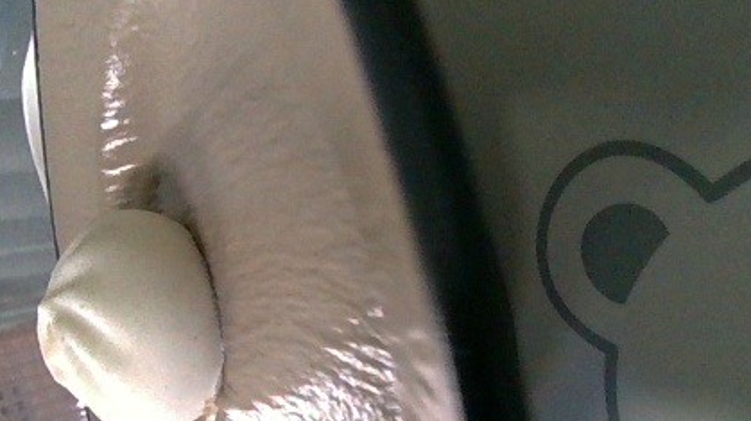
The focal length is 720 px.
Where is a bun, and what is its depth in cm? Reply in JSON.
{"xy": [133, 325], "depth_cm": 15.1}
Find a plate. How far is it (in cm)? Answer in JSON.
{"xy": [287, 224], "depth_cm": 12.7}
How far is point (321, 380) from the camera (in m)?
0.127
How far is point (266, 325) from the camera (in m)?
0.141
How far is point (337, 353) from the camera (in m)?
0.121
